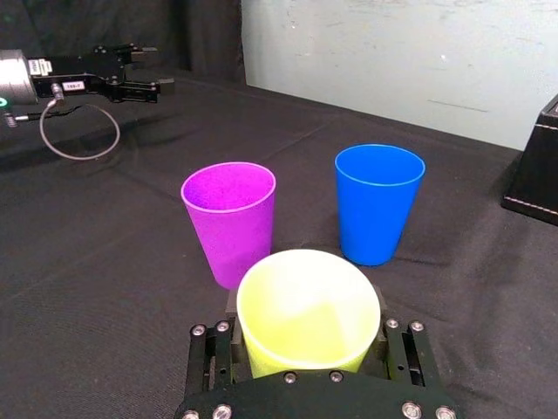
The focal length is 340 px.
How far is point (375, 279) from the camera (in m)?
0.27
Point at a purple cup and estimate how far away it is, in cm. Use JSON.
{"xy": [227, 196], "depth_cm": 26.8}
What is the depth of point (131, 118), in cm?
57.7
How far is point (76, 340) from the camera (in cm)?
23.0
